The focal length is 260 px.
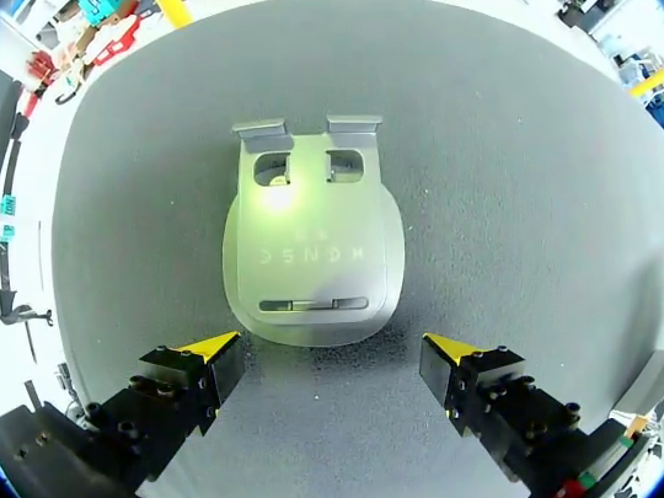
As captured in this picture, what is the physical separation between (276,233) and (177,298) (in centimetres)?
6.8

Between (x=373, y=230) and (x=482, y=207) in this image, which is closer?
(x=373, y=230)

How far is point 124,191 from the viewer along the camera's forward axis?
11.6cm

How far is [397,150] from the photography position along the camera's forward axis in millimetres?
120

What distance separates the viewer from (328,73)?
12.1 cm

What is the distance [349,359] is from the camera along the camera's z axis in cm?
11.5

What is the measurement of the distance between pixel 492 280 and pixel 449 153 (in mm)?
71

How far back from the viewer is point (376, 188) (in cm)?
10.0

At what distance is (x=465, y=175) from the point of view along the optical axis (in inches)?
4.73

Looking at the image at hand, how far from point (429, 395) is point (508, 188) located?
122 mm

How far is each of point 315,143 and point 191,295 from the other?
94 mm

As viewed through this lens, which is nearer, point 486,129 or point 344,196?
point 344,196

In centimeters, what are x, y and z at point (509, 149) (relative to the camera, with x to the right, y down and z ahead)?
(10.7, -6.0, 12.1)

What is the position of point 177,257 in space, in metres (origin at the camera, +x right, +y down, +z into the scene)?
(-0.079, 0.005, 0.116)

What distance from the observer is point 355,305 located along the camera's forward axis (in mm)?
99

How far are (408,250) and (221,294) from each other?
0.091 m

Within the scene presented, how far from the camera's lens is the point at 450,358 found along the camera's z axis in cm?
7.6

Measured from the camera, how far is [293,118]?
0.391ft

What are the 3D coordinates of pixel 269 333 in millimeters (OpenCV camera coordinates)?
(-29, 40, 115)

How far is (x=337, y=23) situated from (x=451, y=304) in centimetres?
18.4
